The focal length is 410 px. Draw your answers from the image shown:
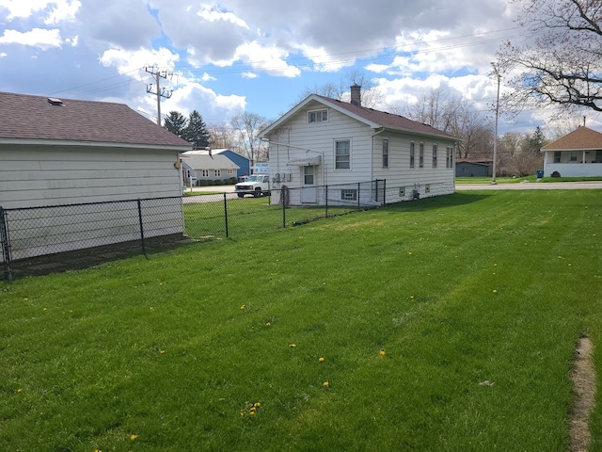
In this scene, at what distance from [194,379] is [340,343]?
4.54 ft

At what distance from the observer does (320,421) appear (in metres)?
2.75

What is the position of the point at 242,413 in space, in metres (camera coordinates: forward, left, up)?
(2.85, 0.41, -1.32)

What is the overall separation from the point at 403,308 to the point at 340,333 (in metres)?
1.08

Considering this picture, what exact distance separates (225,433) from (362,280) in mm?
3599

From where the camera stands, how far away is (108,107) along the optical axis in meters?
12.1

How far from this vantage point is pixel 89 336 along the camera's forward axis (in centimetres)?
421

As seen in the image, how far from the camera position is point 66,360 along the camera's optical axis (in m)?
3.69

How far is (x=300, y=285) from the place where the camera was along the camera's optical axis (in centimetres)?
579

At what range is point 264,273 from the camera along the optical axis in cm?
651

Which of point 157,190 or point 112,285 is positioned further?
point 157,190

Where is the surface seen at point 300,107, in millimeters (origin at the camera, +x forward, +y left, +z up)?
(19094, 22, 5552)

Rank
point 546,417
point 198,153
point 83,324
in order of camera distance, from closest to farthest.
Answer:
point 546,417 → point 83,324 → point 198,153

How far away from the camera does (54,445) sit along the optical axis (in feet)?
8.45

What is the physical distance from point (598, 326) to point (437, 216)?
933 cm

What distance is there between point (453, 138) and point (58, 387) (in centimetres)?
2566

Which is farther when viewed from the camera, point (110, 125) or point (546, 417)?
point (110, 125)

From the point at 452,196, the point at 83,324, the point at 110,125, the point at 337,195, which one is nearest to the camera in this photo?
the point at 83,324

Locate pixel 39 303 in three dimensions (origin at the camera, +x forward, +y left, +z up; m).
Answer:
(5.36, 3.45, -1.03)

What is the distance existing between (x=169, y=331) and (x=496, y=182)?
4147 centimetres

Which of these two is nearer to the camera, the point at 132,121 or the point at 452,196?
the point at 132,121

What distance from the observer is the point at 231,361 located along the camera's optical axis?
11.8ft

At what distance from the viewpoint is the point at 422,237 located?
9211 millimetres
